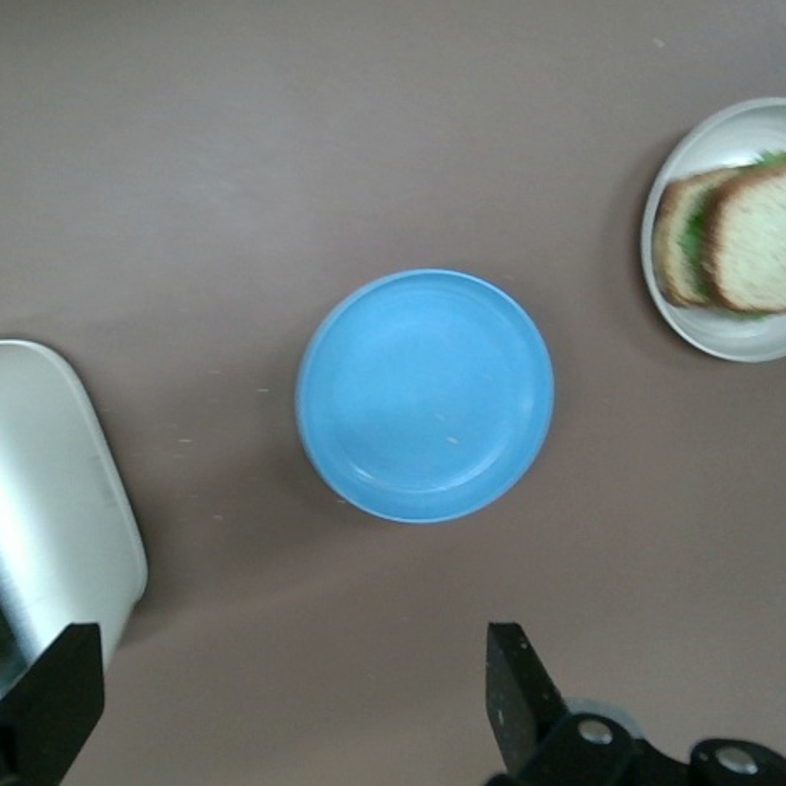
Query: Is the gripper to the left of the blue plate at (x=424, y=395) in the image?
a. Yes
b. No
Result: a.
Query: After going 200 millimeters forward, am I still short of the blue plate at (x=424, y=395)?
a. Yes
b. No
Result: a.
